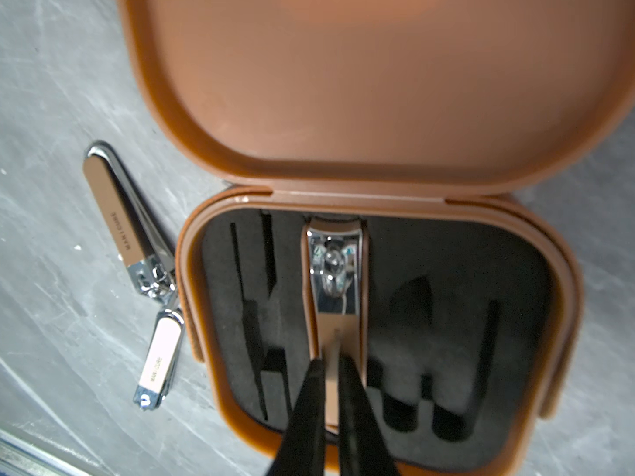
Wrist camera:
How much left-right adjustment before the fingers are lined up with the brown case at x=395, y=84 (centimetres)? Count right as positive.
1.7
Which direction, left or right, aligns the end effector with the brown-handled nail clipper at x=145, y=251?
left
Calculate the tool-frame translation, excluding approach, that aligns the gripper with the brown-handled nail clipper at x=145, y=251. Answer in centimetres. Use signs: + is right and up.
(-6.4, 2.7)
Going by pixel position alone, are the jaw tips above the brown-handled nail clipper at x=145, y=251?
no
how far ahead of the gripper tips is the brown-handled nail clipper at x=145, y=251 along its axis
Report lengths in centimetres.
2.7
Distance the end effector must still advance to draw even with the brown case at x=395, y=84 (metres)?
0.010
